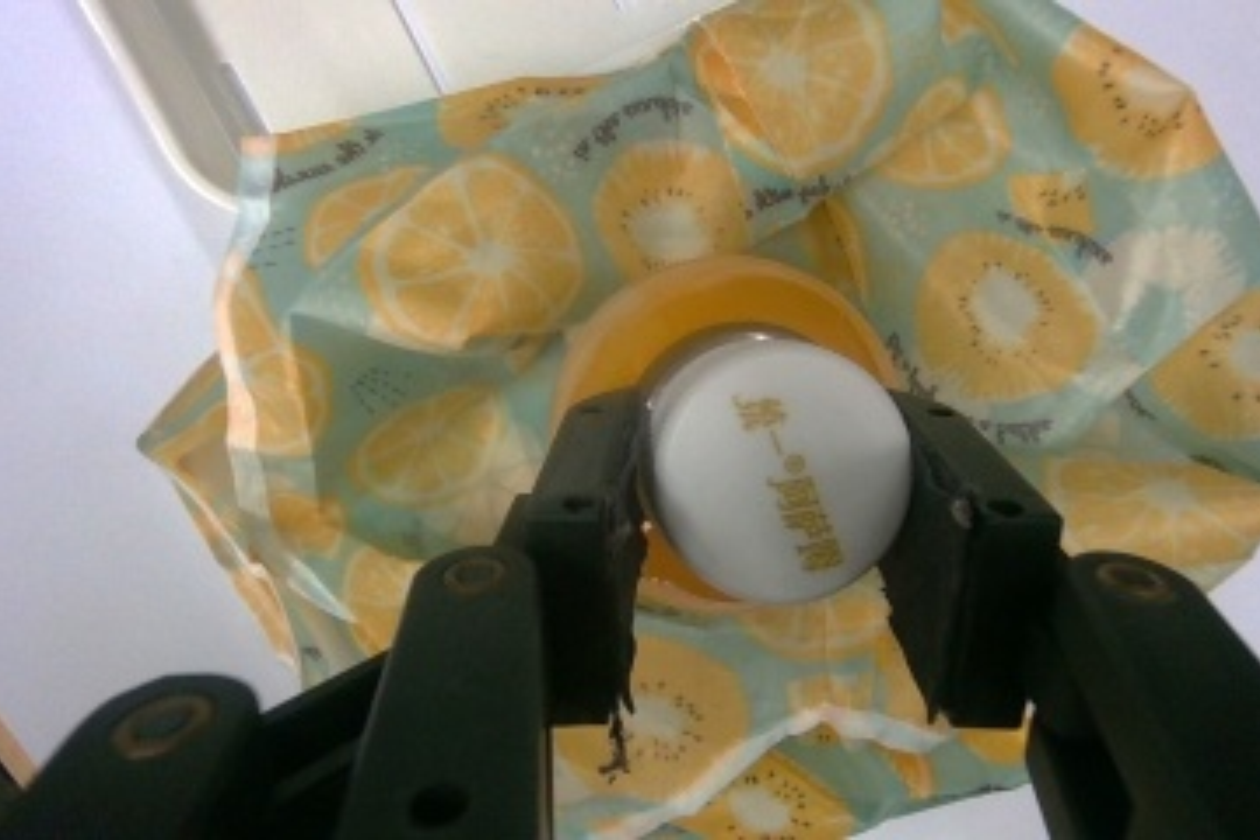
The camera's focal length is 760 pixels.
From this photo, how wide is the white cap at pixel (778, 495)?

3.1 cm.

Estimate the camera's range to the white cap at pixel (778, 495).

9.2 cm.

